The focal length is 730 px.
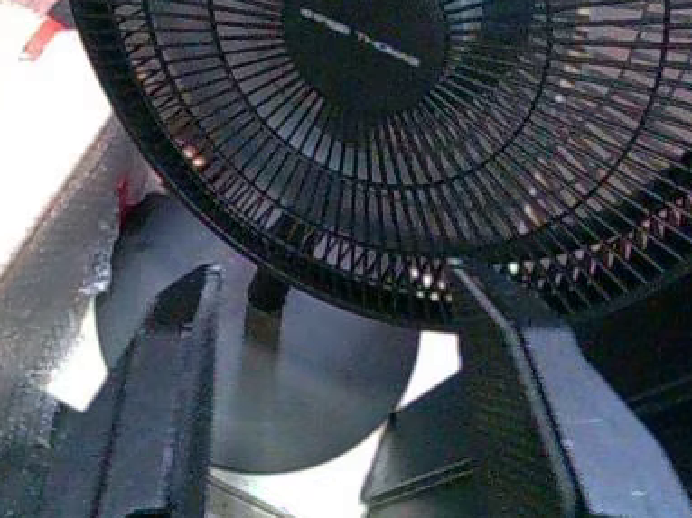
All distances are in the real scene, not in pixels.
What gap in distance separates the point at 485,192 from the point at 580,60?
0.267 feet

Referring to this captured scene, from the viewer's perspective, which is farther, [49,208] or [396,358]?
[396,358]

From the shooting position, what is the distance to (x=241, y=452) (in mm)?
702

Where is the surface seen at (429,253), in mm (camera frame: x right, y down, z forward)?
(43, -3, 396)

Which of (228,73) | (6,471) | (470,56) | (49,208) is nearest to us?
(470,56)

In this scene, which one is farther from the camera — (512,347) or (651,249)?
(651,249)

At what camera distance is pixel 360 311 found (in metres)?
0.426

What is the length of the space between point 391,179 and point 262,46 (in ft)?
0.306

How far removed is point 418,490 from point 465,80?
0.404 meters

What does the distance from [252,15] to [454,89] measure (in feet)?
0.339

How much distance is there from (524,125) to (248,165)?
0.520ft

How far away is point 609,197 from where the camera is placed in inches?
13.04

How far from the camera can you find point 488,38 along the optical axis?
302 millimetres

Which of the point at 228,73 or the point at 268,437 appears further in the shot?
the point at 268,437

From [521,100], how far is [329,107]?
0.092m

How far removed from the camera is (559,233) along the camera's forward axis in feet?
1.162

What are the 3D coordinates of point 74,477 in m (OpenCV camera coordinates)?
(-0.027, 0.022, 0.071)

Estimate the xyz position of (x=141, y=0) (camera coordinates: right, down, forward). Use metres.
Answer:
(-0.107, -0.135, 0.363)

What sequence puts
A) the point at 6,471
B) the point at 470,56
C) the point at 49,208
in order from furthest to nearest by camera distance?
the point at 6,471
the point at 49,208
the point at 470,56

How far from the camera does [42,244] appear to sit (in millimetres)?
537

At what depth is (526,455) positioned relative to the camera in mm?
84

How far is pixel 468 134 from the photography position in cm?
33.7

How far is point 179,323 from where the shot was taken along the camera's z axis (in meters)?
0.090
